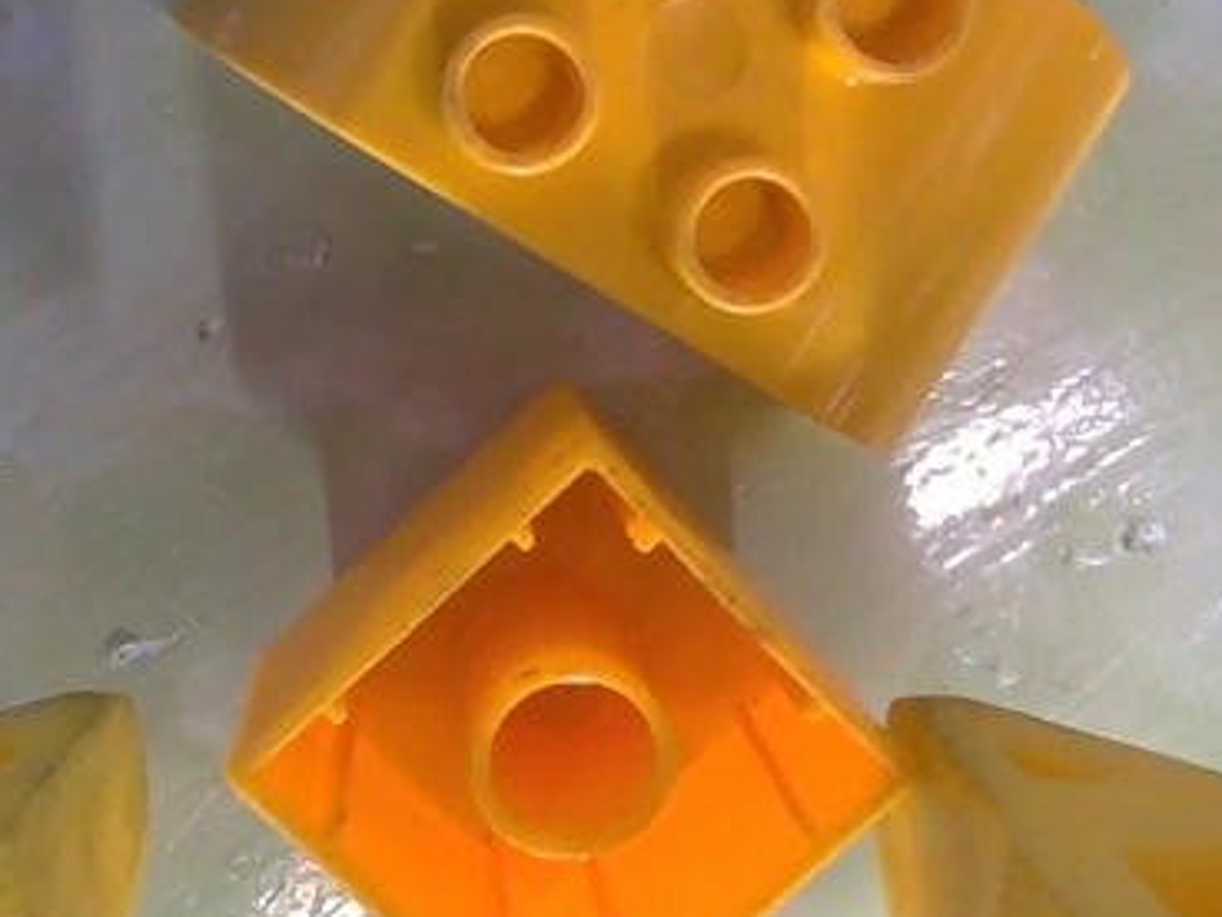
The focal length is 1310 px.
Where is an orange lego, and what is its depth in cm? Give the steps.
Location: (539, 729)
Edges: (376, 909), (740, 578)
Size in the image = sqrt((740 - 376)**2 + (909 - 578)**2) = 492 px
True size ~ 3.1 cm
Depth = focal length * true size / size in the image = 1310 * 3.1 / 492 = 8.3 cm
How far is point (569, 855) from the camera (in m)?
0.083
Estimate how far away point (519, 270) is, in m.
0.100
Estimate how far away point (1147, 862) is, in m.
0.069
